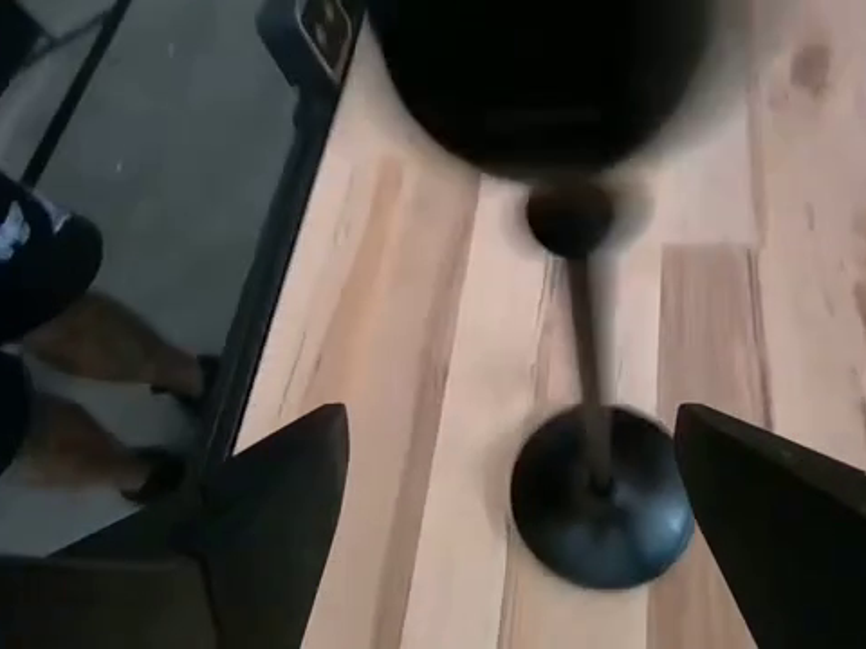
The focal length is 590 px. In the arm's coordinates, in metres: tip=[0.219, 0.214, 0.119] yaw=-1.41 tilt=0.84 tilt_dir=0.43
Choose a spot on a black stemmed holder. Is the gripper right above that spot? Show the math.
Black stemmed holder: pixel (603, 514)
Going straight down, the gripper lands at: (594, 514)
Offset right in the picture ≈ 0.003 m
Offset up in the picture ≈ 0.000 m
Picture right, in the arm's axes = (cos(yaw), sin(yaw)) = (cos(-1.41), sin(-1.41)) = (0.160, -0.987)
Picture up, in the arm's axes = (-sin(yaw), cos(yaw)) = (0.987, 0.160)
Move = offset right · picture right + offset up · picture up = 0.003 · (0.160, -0.987) + 0.000 · (0.987, 0.160) = (0.000, -0.003) m
Goal = tip + move = (0.219, 0.214) + (0.000, -0.003) = (0.219, 0.211) m
Distance to move = √(0.000² + (-0.003)²) = 0.003 m
Lined up (within 0.02 m)? 0.003 < 0.02, so yes
